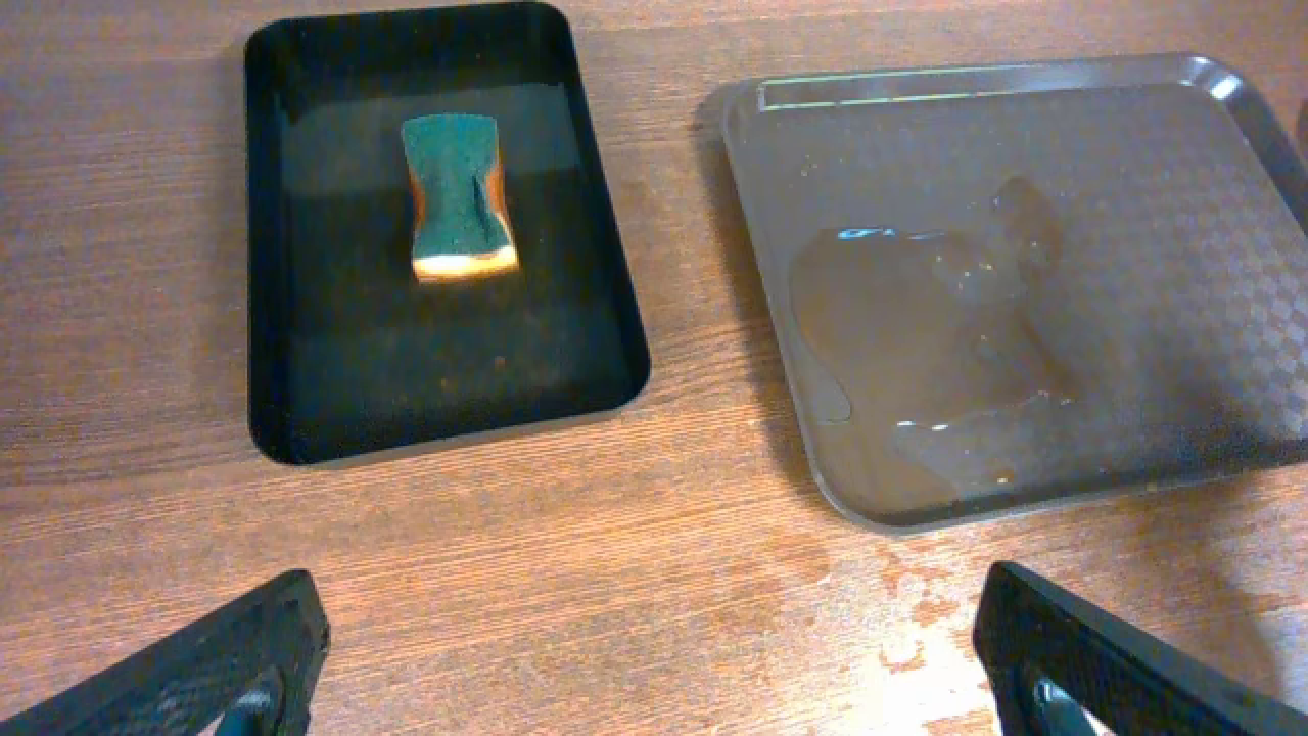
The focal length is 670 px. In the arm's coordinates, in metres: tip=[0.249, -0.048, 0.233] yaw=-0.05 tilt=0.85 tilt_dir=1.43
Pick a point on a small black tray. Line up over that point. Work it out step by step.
Small black tray: at (397, 364)
Spot straight below the gripper: (604, 632)
Offset right in the image ≈ -0.115 m
Offset up in the image ≈ 0.132 m
Image right, in the arm's axes = (cos(yaw), sin(yaw)) = (cos(-0.05), sin(-0.05)) = (0.999, -0.050)
Image up, in the arm's axes = (-sin(yaw), cos(yaw)) = (0.050, 0.999)
Move = offset right · image right + offset up · image up = -0.115 · (0.999, -0.050) + 0.132 · (0.050, 0.999) = (-0.108, 0.138) m
Goal = tip + move = (0.249, -0.048) + (-0.108, 0.138) = (0.141, 0.090) m
Distance to move = √((-0.108)² + 0.138²) = 0.175 m
Already lined up (within 0.02 m)? 0.175 ≥ 0.02, so no
